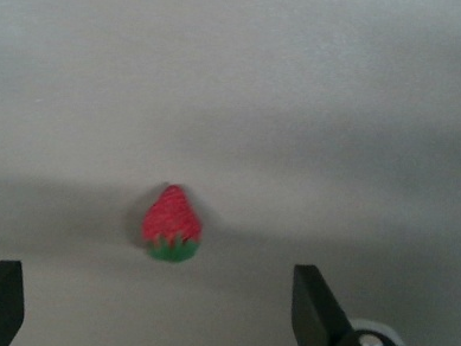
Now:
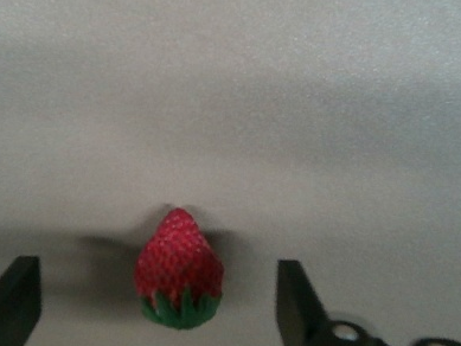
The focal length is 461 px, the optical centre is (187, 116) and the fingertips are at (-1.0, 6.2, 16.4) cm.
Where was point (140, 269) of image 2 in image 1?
[146, 222]
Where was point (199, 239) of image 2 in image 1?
[188, 206]
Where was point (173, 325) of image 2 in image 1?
[166, 259]
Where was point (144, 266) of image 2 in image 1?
[149, 220]
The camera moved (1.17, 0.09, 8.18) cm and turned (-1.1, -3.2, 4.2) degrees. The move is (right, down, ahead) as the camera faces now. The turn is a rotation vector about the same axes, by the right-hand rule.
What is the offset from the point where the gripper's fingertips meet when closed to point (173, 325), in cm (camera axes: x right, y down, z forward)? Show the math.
Match in image 1: (166, 259)
Lens distortion: small
Corrected for the turn = (166, 259) rotated by (1.1, 3.2, -4.2) degrees = (202, 250)
Disparity in y = 250 - 325 = -75 px
Pixels from centre = 250 - 116 = 134 px
Depth = (focal length * move down - pixels from centre * move ahead) / disparity = (461 * 0.09 - 134 * 8.18) / (-75) = (41.49 - 1096.12) / (-75) = -1054.63 / (-75) = 14.1 cm
Right of the camera = (x - centre x) * depth / focal length = (173 - 187) * 14.1 / 461 = -0.4 cm
Down from the camera = (y - centre y) * depth / focal length = (325 - 116) * 14.1 / 461 = 6.4 cm
From the fingertips = (right, down, depth) - fingertips = (-0.4, 6.4, 14.1) - (-1.0, 6.2, 16.4) = (0.6, 0.2, -2.3) cm
Would the fingertips close on that exact spot? yes
